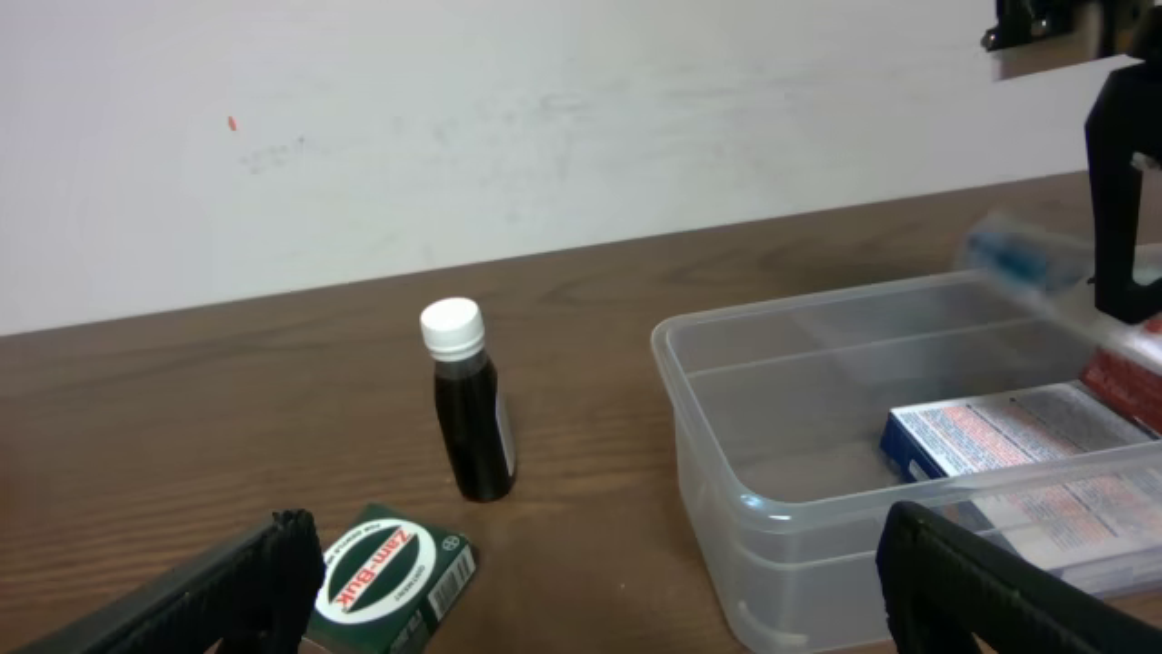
Is the measured width of the bottle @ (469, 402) above 2 centimetres?

Yes.

Image-space vertical direction needed to move the bottle onto the green box @ (402, 564): up or down?

Down.

